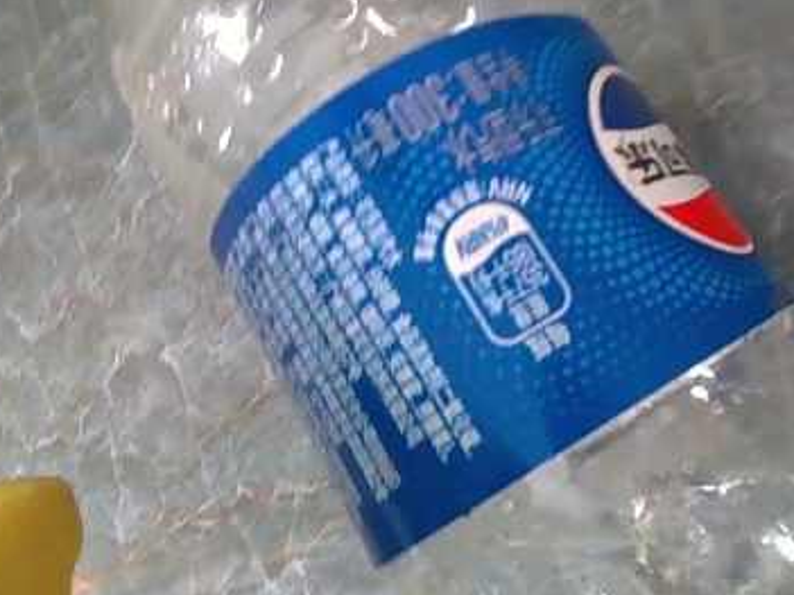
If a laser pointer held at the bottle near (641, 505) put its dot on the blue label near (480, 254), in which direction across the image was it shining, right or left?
left
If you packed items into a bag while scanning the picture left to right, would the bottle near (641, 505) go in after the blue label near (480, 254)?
yes
